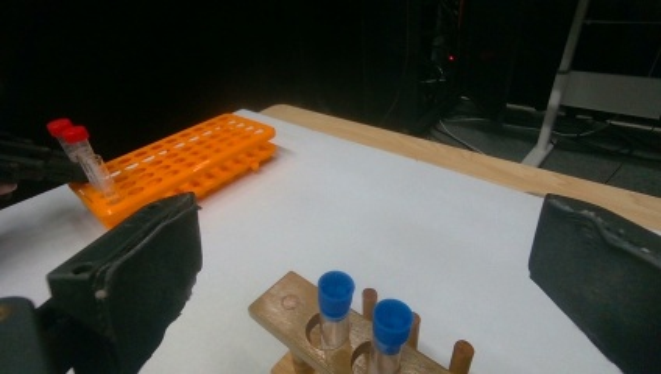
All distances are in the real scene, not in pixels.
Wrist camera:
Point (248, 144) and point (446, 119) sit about 1811 millimetres from each other.
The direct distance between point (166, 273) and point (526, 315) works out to 278 millimetres.
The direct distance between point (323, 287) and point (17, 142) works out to 417 millimetres.
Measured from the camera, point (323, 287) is 147 millimetres away.
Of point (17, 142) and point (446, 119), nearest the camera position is point (17, 142).
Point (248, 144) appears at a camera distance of 457 millimetres.
